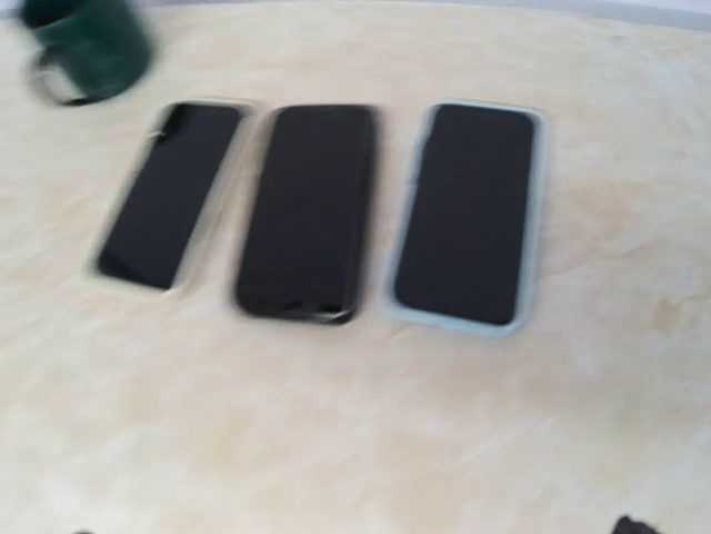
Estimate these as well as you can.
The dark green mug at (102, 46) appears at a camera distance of 38.0 cm.
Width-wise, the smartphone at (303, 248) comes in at 7.0 cm.
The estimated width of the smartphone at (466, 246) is 7.3 cm.
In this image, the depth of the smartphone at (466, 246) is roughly 30.7 cm.
